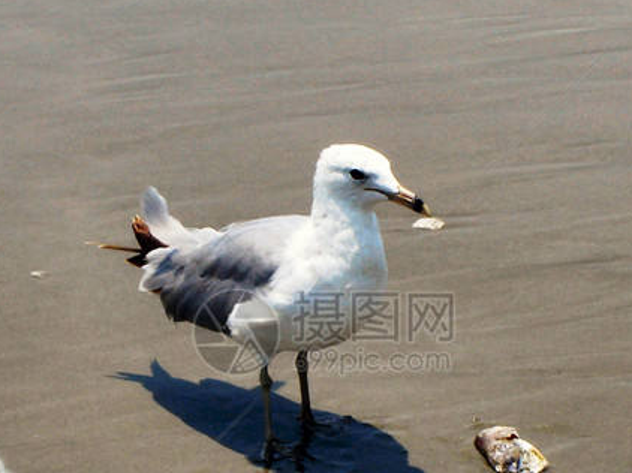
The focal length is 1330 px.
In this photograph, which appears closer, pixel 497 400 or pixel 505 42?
pixel 497 400

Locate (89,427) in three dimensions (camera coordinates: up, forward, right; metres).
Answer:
(-0.74, 5.13, -0.88)

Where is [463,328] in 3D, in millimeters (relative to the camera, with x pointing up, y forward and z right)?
(-399, 5728, 640)

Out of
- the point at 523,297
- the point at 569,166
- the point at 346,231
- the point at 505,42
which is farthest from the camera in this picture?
the point at 505,42

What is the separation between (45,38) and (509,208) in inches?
145

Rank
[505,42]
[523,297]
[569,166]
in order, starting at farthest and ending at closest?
[505,42] → [569,166] → [523,297]

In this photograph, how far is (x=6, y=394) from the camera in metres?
5.32

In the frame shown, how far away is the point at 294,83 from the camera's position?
8.11m

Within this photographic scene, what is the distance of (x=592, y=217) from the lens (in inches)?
257

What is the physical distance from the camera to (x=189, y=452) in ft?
16.6

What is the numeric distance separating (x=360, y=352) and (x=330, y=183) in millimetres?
1122

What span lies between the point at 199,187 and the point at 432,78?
1.89 meters

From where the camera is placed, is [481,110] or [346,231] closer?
[346,231]

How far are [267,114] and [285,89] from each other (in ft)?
1.22

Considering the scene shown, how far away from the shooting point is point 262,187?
695cm

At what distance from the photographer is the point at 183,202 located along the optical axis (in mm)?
6879

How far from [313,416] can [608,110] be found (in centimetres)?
325

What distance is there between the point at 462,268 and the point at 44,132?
2.78m

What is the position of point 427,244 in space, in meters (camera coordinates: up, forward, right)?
(-0.04, 6.42, 0.54)

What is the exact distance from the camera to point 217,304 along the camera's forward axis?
17.0 ft

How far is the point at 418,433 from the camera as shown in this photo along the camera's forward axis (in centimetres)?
505

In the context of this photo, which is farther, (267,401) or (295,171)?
(295,171)

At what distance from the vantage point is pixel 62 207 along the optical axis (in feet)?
22.5
